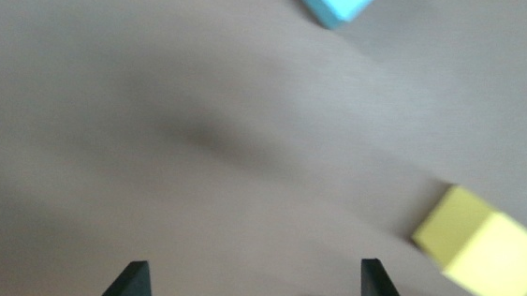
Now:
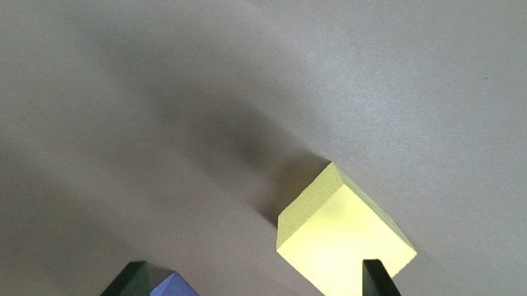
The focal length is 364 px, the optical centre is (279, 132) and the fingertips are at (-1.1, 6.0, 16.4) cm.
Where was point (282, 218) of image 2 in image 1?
[425, 236]
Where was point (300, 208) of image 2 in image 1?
[446, 228]
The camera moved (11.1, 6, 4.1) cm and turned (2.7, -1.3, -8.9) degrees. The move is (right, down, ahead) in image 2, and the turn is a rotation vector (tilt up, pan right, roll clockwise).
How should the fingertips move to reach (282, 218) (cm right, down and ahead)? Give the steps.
Match in image 1: (425, 236)
Lens distortion: small
With the camera's turn undone = (425, 236) rotated by (-2.7, 1.3, 8.9) degrees = (417, 278)
Shift in x = 417 − 282 = 135 px
Pixels from centre = 417 − 279 = 138 px
Depth = (focal length × move right − pixels from centre × move ahead) ÷ shift = (364 × 11.1 − 138 × 4.1) ÷ 135 = (4040.4 − 565.8) ÷ 135 = 3474.6 ÷ 135 = 25.7 cm
Right of the camera = (x − centre x) × depth ÷ focal length = (282 − 279) × 25.7 ÷ 364 = 0.2 cm
Down from the camera = (y − centre y) × depth ÷ focal length = (218 − 132) × 25.7 ÷ 364 = 6.1 cm
From the fingertips = (right, down, depth) − fingertips = (0.2, 6.1, 25.7) − (-1.1, 6.0, 16.4) = (1.3, 0.1, 9.3) cm
Between the fingers? no
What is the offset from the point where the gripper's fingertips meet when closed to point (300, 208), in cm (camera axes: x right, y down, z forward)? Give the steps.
Match in image 1: (446, 228)
Lens distortion: small
With the camera's turn undone = (446, 228) rotated by (-2.7, 1.3, 8.9) degrees = (440, 274)
Shift in x = 440 − 300 = 140 px
Pixels from centre = 440 − 279 = 161 px
Depth = (focal length × move right − pixels from centre × move ahead) ÷ shift = (364 × 11.1 − 161 × 4.1) ÷ 140 = (4040.4 − 660.1) ÷ 140 = 3380.3 ÷ 140 = 24.1 cm
Right of the camera = (x − centre x) × depth ÷ focal length = (300 − 279) × 24.1 ÷ 364 = 1.4 cm
Down from the camera = (y − centre y) × depth ÷ focal length = (208 − 132) × 24.1 ÷ 364 = 5.0 cm
From the fingertips = (right, down, depth) − fingertips = (1.4, 5.0, 24.1) − (-1.1, 6.0, 16.4) = (2.5, -1.0, 7.7) cm
Between the fingers? no
